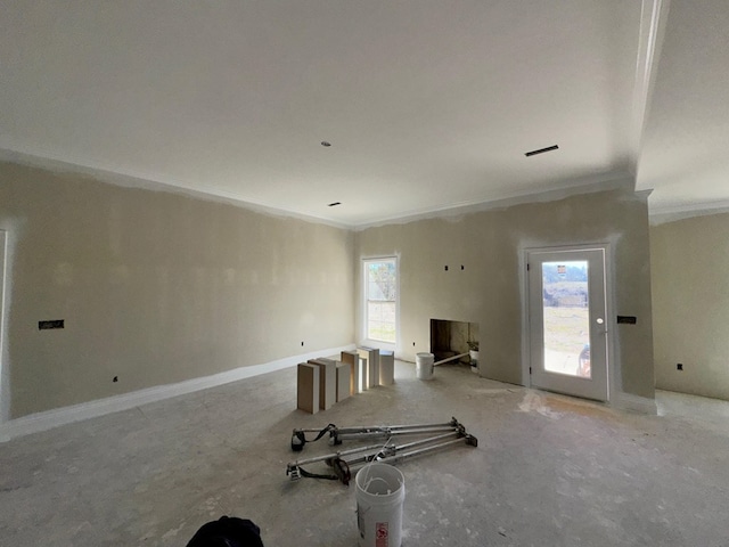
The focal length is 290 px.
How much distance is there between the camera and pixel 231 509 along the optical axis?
1.96m

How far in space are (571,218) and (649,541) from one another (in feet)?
11.3

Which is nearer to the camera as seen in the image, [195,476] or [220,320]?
[195,476]

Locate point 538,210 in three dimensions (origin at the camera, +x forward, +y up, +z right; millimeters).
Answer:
(4250, 916, 2518)

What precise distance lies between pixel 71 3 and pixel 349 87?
58.0 inches

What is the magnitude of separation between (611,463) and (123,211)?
18.7ft

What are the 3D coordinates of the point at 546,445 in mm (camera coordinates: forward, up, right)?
(2744, -1604, 1700)

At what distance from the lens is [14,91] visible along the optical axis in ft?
6.94

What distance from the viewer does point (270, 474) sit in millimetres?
2332

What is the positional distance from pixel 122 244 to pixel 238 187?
1.60m

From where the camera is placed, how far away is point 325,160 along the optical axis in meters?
3.28

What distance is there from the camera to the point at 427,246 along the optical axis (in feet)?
18.1

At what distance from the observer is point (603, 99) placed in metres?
2.15

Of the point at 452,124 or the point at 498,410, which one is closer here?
the point at 452,124

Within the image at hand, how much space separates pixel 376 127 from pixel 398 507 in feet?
9.02

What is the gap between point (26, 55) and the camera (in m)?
1.77

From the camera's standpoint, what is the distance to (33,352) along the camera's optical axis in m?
3.04

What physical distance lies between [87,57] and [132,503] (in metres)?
2.92

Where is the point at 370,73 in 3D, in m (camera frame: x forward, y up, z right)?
(1.92, 1.31, 0.04)

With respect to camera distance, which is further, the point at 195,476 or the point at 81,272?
the point at 81,272

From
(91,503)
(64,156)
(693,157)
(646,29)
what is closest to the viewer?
(646,29)

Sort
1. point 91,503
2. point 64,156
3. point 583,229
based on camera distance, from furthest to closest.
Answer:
1. point 583,229
2. point 64,156
3. point 91,503

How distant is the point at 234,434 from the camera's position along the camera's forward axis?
2951 millimetres
